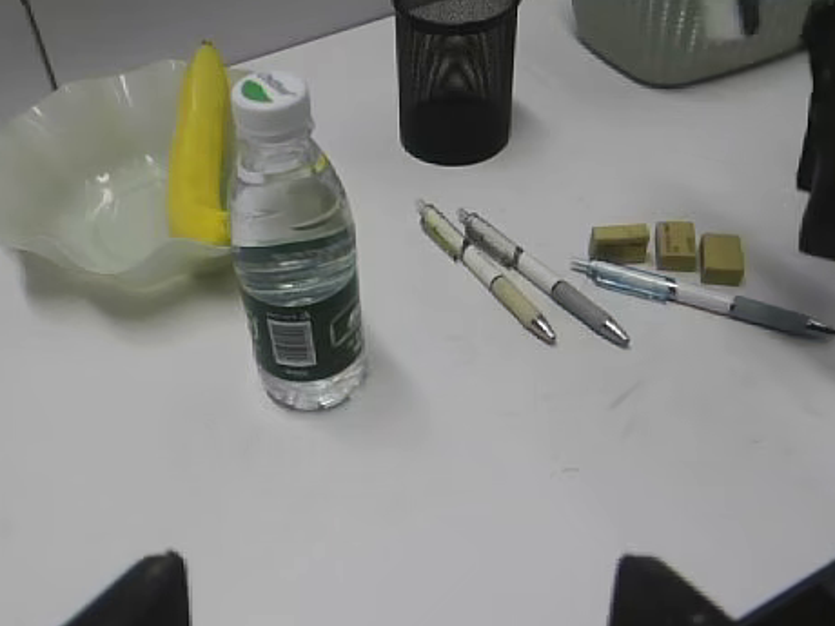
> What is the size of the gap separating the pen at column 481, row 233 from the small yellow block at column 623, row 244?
28 mm
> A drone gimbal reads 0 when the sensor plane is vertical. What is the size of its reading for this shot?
43°
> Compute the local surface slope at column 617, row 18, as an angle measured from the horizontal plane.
80°
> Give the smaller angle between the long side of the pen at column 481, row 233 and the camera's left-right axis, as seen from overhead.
54°
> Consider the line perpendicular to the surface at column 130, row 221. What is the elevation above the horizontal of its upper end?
87°
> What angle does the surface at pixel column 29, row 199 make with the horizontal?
63°
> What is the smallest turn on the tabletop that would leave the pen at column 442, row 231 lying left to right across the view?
59°
